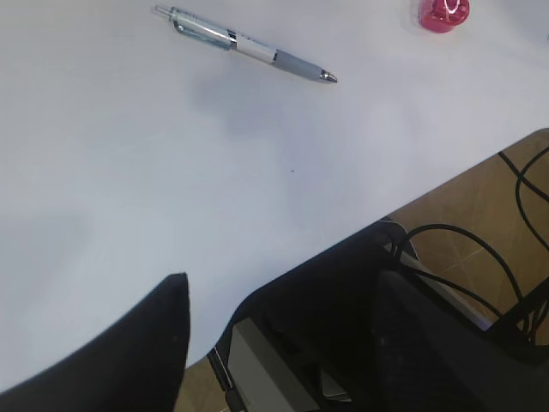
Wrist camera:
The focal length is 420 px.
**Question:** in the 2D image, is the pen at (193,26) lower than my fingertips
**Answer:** No

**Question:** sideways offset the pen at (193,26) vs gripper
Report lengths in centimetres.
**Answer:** Left: 6.6 cm

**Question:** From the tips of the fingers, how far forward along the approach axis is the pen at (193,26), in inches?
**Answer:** 9.6 in

